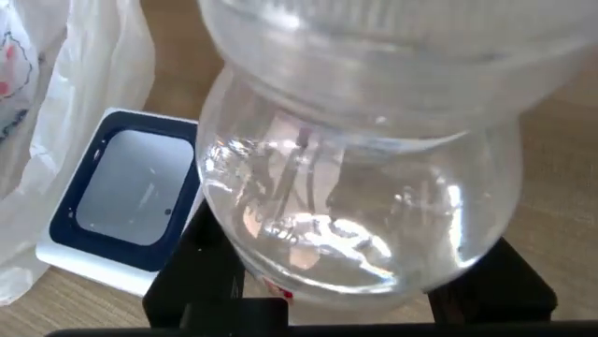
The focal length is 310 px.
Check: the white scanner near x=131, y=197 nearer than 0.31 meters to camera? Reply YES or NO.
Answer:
YES
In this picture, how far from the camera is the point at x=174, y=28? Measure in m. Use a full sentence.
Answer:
The point at x=174, y=28 sits 0.354 meters from the camera.
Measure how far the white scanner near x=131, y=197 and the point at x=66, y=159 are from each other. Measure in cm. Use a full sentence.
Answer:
A string stretched from the white scanner near x=131, y=197 to the point at x=66, y=159 would measure 5.9 centimeters.
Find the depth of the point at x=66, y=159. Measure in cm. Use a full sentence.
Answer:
In camera coordinates, the point at x=66, y=159 has a depth of 19.5 centimeters.
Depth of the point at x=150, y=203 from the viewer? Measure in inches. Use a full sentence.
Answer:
Looking through the camera, the point at x=150, y=203 is about 6.8 inches away.
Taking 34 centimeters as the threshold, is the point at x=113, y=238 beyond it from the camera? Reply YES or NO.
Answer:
NO
